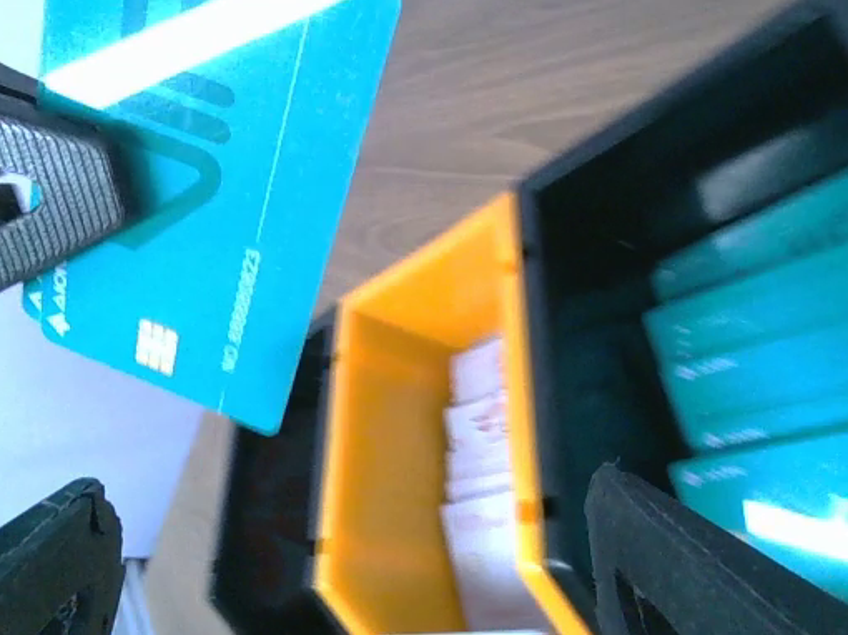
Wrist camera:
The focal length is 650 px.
The card near column 225, row 54 sideways from the fingers: how far?
Around 2.0 cm to the left.
To aim straight at the orange bin near column 384, row 580, how far up or down in the gripper's frame should the gripper travel?
Offset is 16.5 cm down.
how far left-right is the orange bin near column 384, row 580 relative to the hand
It's 1.4 cm to the right.
